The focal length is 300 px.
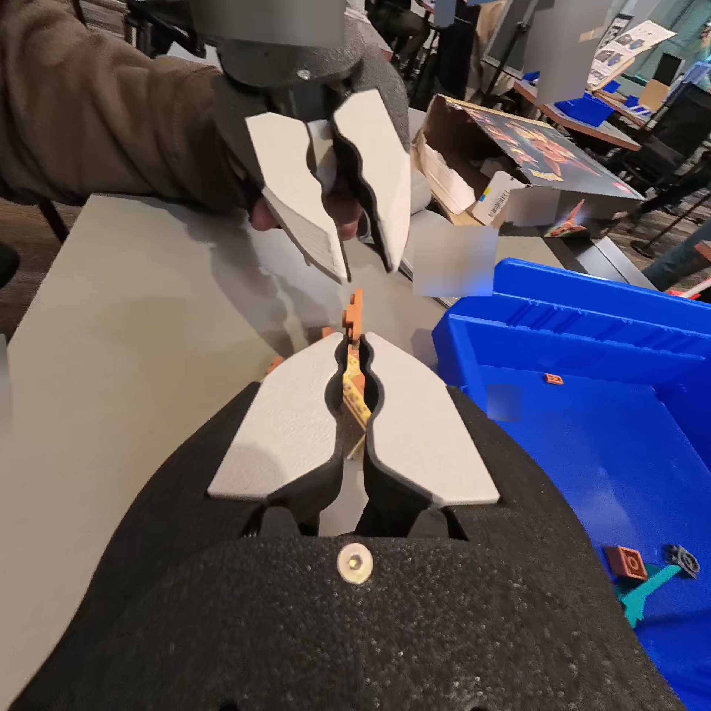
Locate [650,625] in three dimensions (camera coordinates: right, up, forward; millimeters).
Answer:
(180, -164, 182)

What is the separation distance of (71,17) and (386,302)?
33.2cm

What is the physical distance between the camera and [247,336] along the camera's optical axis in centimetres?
22.7

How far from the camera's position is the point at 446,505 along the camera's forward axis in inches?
2.49

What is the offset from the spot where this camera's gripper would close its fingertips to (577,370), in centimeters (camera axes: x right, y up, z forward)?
(22.0, -2.4, 15.0)

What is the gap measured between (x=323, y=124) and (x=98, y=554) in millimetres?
246

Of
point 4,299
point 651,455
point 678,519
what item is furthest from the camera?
point 4,299

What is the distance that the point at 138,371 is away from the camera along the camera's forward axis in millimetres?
190

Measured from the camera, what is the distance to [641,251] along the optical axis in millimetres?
2797

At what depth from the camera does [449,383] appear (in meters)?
0.21

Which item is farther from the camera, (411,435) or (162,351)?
(162,351)

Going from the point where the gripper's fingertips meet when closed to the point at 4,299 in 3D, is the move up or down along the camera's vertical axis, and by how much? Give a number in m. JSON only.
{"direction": "up", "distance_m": 0.176}

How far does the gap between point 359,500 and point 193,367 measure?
139 millimetres

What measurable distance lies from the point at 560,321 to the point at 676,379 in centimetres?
19.0

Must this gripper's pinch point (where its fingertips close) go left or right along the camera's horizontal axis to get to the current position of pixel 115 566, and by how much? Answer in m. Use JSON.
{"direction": "left", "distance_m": 0.041}

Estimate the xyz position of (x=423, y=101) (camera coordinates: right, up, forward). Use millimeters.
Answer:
(498, 1854, 2175)

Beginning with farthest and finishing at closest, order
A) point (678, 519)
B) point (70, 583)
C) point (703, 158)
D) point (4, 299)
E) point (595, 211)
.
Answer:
point (703, 158) → point (4, 299) → point (595, 211) → point (678, 519) → point (70, 583)

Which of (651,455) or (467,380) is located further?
(651,455)

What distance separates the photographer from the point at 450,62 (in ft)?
6.01

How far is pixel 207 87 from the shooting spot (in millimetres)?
223

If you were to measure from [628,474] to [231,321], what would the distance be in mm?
350

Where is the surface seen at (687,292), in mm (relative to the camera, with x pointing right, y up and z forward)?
(1351, 257, 1216)

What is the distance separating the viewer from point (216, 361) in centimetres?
20.8

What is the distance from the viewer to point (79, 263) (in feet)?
0.73

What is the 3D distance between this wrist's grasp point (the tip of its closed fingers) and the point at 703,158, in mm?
4378

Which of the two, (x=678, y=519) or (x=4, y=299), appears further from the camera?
(x=4, y=299)

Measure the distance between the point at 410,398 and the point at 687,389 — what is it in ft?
1.25
